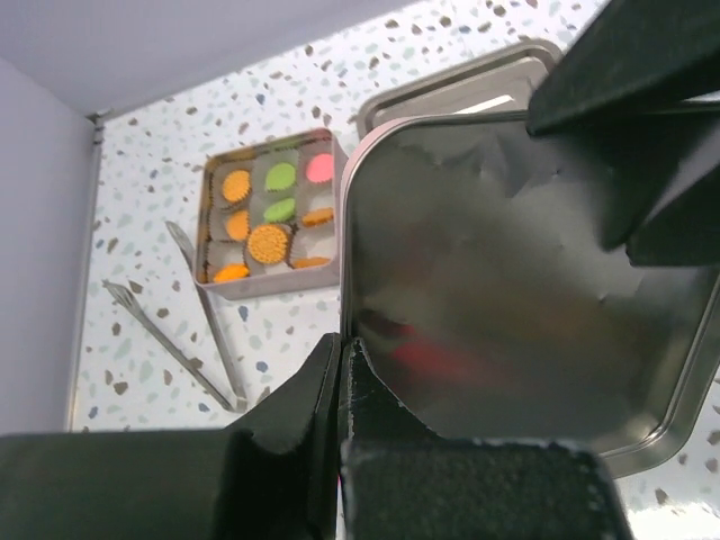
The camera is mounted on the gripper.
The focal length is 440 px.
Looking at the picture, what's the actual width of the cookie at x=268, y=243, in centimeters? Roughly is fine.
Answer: 5 centimeters, roughly.
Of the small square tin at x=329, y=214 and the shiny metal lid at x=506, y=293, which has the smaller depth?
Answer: It's the shiny metal lid.
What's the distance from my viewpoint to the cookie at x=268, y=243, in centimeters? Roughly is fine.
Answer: Close to 52 centimeters.
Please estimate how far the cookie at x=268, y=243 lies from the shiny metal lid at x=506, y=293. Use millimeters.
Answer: That's roughly 409 millimeters.
